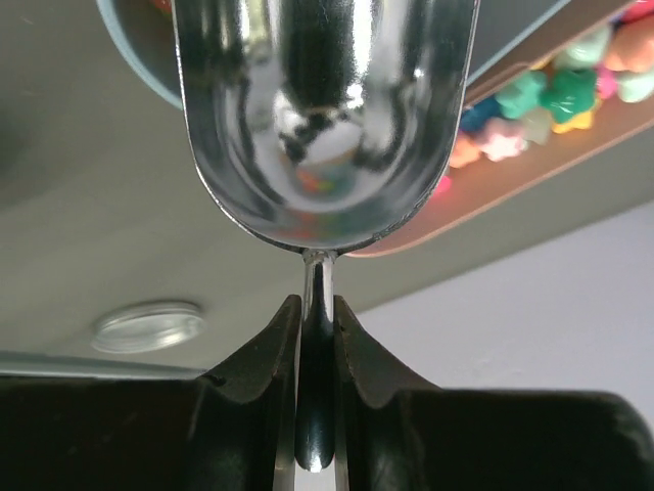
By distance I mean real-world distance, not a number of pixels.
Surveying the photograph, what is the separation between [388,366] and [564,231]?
49.7 centimetres

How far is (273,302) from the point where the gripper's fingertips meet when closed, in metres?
0.251

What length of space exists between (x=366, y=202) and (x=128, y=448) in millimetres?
86

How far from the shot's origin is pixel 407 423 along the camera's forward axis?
1.54 inches

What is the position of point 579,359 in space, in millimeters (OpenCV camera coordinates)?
(323, 141, 506)

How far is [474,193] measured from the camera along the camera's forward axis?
0.220 m

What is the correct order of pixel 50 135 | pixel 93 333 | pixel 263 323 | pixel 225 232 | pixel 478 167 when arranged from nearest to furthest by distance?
1. pixel 50 135
2. pixel 478 167
3. pixel 225 232
4. pixel 93 333
5. pixel 263 323

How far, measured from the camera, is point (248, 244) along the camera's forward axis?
269mm

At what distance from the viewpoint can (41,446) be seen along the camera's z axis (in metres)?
0.030

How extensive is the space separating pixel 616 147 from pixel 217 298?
34.3 cm

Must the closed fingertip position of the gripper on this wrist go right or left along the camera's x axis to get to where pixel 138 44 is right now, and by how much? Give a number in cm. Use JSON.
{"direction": "left", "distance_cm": 4.5}

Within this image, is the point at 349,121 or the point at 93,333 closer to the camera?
the point at 349,121

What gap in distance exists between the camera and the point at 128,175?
0.176m

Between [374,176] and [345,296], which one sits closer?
[374,176]

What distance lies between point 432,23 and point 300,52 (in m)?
0.030

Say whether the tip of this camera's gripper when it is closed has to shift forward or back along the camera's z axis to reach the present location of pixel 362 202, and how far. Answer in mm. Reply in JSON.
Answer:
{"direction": "back", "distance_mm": 41}

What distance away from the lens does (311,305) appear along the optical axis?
111 mm

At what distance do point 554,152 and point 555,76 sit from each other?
3.9 centimetres

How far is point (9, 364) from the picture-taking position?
13.14 inches

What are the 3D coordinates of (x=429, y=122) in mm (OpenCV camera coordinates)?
(26, -32, 100)

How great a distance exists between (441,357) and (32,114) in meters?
0.525

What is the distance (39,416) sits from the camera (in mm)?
32

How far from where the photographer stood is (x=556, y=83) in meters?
0.176

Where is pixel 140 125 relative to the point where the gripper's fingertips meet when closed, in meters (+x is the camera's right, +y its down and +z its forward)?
(-0.068, -0.068, 0.004)

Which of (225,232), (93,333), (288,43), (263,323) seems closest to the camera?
(288,43)

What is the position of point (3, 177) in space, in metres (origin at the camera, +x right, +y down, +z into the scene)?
(-0.127, -0.028, 0.155)
